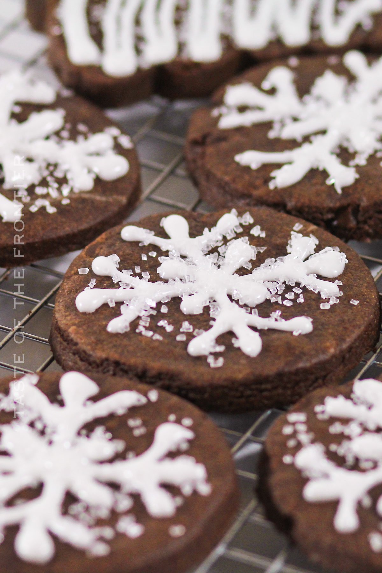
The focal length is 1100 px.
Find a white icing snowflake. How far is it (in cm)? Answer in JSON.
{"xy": [213, 282], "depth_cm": 21.4}
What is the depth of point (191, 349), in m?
0.202
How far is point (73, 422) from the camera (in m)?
0.192
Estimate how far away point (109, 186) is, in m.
0.240
